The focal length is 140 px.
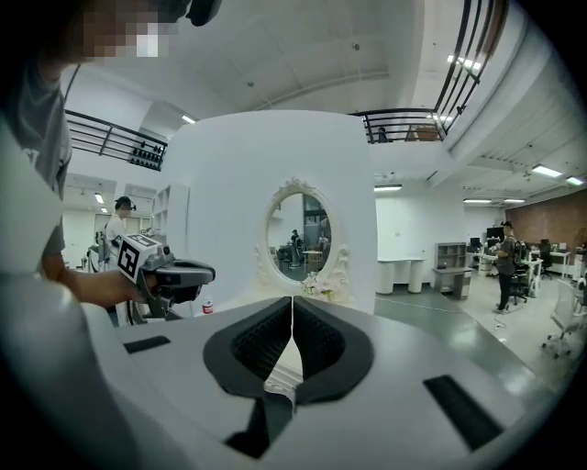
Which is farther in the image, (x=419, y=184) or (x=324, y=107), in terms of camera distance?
(x=324, y=107)

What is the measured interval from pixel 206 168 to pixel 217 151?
0.781 ft

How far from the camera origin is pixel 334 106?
130.94 inches

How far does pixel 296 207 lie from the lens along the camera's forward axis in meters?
0.91

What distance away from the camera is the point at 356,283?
2.316 ft

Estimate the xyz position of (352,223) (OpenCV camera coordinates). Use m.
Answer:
(0.316, -0.052, 0.728)

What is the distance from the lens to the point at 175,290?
0.708 feet

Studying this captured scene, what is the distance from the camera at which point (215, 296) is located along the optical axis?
1.21 m

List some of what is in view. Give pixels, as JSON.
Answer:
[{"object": "mirror", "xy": [303, 240]}]

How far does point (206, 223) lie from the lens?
1.30 metres

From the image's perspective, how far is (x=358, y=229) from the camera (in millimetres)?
716

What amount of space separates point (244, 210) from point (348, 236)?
2.581ft

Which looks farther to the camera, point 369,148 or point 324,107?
point 324,107

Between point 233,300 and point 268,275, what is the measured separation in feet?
1.04

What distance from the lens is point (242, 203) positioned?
1.07 meters

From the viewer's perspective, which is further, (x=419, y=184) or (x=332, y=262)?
(x=419, y=184)

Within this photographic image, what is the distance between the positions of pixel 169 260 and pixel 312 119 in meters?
1.16

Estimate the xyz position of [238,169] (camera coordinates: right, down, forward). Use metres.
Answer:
(-0.495, -0.563, 1.122)
